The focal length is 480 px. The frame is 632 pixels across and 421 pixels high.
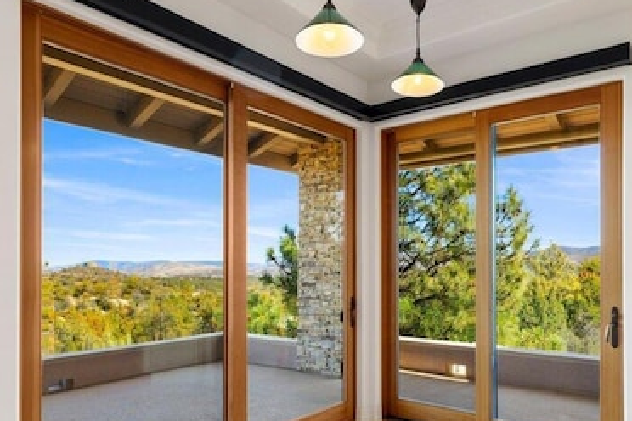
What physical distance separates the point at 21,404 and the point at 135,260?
919 mm

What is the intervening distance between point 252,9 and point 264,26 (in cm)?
23

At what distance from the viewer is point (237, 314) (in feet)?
10.8

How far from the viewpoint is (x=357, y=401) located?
422 centimetres

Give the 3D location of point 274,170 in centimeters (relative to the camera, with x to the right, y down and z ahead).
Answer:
(-31, -29, 382)

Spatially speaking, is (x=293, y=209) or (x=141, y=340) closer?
(x=141, y=340)

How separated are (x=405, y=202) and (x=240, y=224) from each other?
5.63ft

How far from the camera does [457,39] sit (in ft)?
12.1

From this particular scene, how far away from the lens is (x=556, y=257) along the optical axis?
3.48 metres

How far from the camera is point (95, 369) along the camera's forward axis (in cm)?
269

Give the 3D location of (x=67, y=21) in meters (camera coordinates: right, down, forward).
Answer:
(-1.23, -0.93, 2.63)

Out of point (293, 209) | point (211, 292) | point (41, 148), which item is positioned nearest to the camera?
point (41, 148)

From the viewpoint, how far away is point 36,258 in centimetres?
243

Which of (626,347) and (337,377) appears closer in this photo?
(626,347)

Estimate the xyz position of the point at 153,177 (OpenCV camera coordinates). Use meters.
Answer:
(-0.97, -0.18, 3.04)

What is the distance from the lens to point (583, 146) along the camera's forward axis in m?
3.41

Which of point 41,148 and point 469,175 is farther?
point 469,175

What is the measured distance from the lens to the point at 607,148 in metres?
3.20

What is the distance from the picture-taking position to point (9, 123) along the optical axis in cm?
232

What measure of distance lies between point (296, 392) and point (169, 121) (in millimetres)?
2285

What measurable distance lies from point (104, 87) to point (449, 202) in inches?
107

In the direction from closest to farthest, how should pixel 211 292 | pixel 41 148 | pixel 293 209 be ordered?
1. pixel 41 148
2. pixel 211 292
3. pixel 293 209

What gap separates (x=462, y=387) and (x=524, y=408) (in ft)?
1.71
